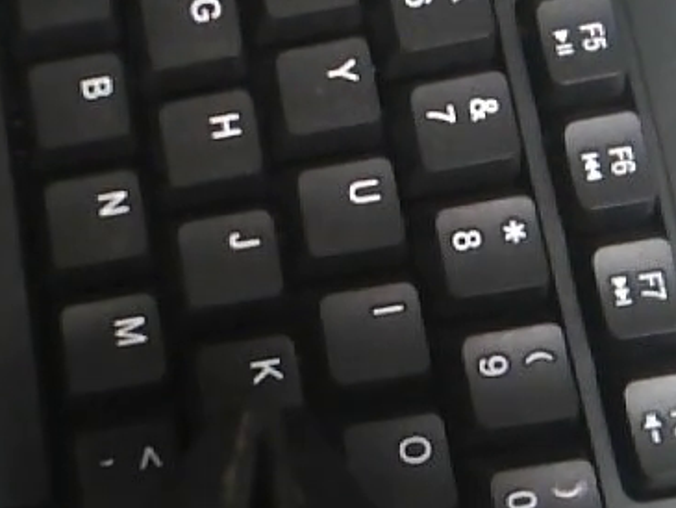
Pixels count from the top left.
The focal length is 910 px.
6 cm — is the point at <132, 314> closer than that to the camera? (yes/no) No
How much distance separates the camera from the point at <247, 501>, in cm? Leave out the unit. 9.1
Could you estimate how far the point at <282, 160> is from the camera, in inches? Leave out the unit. 5.5
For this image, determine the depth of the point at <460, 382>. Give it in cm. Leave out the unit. 13.3
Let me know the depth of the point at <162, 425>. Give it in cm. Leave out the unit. 13.0
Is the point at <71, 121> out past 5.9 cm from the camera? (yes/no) Yes
